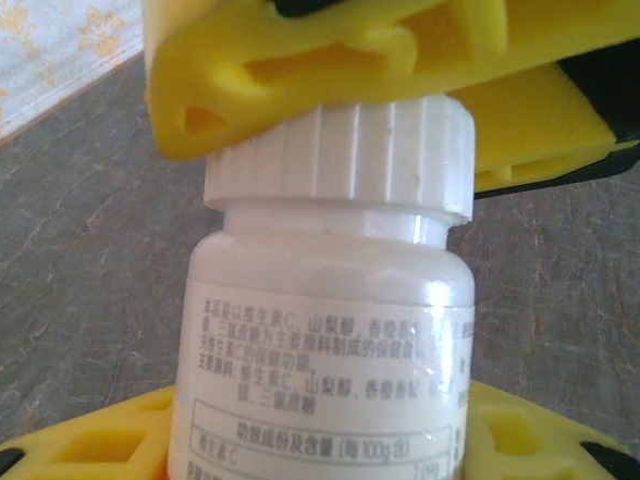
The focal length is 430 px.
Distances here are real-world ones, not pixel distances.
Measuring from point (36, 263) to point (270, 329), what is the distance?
0.33 metres

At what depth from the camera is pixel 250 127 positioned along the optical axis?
0.181 feet

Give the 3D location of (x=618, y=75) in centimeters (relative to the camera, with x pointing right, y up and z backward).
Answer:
(5.0, 2.8, -7.3)

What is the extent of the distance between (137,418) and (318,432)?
3.6cm

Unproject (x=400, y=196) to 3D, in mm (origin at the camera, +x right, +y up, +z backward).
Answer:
(10, 6, -55)

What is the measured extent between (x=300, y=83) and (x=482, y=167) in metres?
0.04

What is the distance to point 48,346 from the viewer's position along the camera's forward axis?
0.890ft

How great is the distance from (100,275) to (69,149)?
0.512 ft

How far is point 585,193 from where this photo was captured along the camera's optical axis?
1.096 ft

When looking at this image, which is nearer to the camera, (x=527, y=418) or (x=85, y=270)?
(x=527, y=418)

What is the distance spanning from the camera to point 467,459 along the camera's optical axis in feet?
0.20

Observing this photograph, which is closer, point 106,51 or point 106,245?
point 106,245

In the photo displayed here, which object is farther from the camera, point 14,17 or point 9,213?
point 14,17

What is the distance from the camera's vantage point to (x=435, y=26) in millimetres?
43

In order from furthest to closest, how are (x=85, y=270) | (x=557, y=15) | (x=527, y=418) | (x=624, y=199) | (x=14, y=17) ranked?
1. (x=14, y=17)
2. (x=624, y=199)
3. (x=85, y=270)
4. (x=527, y=418)
5. (x=557, y=15)

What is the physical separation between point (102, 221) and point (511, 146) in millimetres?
329

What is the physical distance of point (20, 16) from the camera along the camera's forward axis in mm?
370

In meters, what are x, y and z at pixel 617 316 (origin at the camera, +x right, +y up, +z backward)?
(0.187, -0.048, -0.274)

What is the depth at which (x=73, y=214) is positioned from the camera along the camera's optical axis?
0.34 metres

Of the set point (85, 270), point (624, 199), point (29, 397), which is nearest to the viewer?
point (29, 397)

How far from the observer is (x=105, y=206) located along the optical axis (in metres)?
0.34

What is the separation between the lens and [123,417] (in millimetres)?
70

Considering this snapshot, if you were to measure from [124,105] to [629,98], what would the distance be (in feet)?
1.46
